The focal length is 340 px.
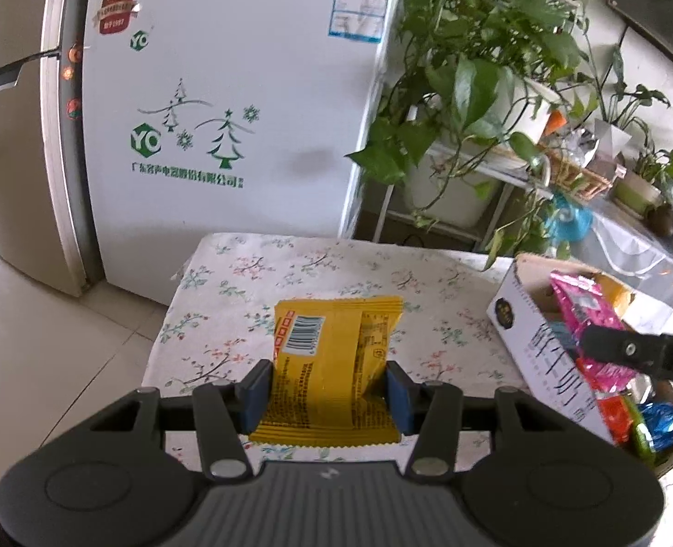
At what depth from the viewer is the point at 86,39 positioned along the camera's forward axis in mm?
370

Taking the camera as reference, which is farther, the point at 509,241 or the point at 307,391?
the point at 509,241

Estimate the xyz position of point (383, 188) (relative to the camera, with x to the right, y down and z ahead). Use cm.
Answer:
(10.1, -18.4, 72.1)

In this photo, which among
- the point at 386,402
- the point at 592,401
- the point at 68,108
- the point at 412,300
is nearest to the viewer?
the point at 386,402

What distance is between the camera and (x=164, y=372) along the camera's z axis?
0.821 ft

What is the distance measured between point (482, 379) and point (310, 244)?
11.27 inches

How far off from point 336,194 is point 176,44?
1.080 ft

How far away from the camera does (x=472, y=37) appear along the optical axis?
1.136 ft

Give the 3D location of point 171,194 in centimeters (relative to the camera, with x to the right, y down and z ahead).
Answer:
(-26.8, -13.2, 50.7)

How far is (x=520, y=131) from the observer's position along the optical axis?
16.18 inches

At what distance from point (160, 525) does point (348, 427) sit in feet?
0.297

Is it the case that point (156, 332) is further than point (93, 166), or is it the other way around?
point (156, 332)

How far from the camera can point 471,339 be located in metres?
0.360

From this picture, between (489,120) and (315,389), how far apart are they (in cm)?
37.6

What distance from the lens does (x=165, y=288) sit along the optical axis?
63.2 cm

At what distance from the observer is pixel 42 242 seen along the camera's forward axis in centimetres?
55.2

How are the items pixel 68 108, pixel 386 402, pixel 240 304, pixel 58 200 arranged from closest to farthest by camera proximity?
pixel 386 402, pixel 240 304, pixel 68 108, pixel 58 200

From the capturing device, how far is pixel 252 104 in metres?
0.408

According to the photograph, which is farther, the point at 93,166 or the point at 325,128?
the point at 93,166

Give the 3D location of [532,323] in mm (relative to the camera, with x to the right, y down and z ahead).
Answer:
(201, 49, 310)

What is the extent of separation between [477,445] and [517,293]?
17.2 centimetres

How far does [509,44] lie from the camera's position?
0.305 m

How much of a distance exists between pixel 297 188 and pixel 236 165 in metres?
0.097
